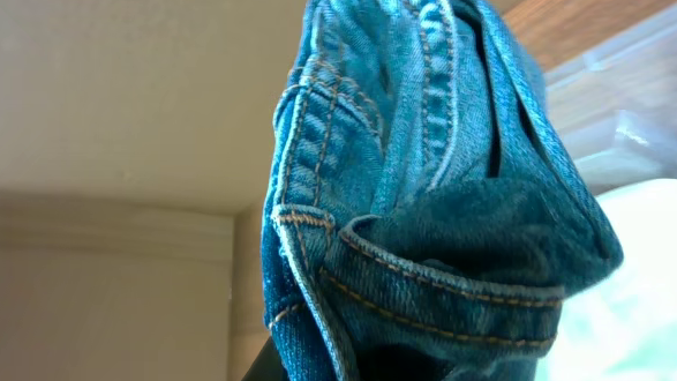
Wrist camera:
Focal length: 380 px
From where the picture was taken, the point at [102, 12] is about 30.2 centimeters away.
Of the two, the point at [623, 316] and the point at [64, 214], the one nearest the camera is the point at [623, 316].
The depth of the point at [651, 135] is 23.0 centimeters.
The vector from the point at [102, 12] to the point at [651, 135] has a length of 41.0 centimeters.
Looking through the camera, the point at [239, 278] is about 83.9 centimeters away.
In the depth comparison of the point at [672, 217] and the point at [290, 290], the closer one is the point at [290, 290].
